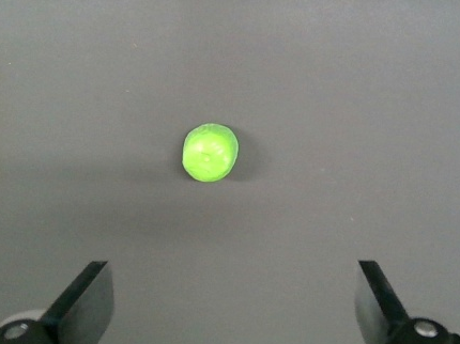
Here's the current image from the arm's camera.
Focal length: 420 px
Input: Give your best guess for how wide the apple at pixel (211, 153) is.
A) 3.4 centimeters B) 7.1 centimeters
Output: B) 7.1 centimeters
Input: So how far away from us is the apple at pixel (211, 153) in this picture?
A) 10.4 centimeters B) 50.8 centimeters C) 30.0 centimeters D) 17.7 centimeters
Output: B) 50.8 centimeters
